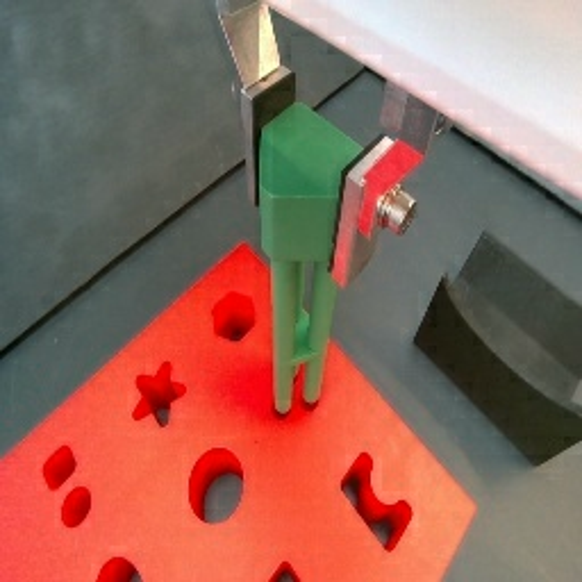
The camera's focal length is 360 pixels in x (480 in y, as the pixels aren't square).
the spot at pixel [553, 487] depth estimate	0.27 meters.
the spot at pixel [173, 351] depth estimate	0.27 meters.
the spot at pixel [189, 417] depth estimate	0.25 meters.
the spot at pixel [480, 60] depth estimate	0.06 meters.
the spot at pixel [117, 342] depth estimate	0.33 meters.
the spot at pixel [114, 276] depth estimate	0.36 meters.
